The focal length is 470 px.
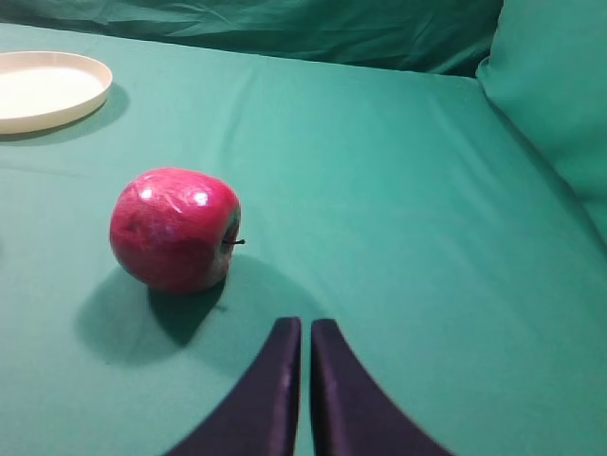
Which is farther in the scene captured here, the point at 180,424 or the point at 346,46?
the point at 346,46

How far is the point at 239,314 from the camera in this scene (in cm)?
30.1

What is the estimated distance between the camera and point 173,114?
510 millimetres

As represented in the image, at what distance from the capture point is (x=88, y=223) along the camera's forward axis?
0.359 metres

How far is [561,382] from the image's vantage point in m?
0.278

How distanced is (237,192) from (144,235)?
0.150 m

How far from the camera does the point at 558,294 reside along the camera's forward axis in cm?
33.6

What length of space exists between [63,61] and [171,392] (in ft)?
1.564

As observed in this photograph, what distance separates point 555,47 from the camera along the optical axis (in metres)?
0.468

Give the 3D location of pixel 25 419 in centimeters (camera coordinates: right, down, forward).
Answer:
(-14.0, 10.1, 23.9)

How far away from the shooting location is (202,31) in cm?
70.5

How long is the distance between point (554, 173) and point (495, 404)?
0.292 m

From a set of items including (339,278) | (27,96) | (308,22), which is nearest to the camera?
(339,278)

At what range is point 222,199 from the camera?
0.936ft

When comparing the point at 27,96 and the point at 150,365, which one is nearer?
the point at 150,365

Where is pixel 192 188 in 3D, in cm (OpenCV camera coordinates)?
(-6.5, -1.9, 27.7)

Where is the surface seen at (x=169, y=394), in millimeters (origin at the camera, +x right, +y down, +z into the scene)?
(-72, 94, 255)

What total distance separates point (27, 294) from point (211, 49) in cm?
47.9

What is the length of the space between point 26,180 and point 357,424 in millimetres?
410

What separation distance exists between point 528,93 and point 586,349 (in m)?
0.311

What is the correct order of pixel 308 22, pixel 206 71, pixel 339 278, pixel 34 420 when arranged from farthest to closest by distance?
pixel 308 22 → pixel 206 71 → pixel 339 278 → pixel 34 420

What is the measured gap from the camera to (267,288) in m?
0.320

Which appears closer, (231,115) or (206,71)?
(231,115)
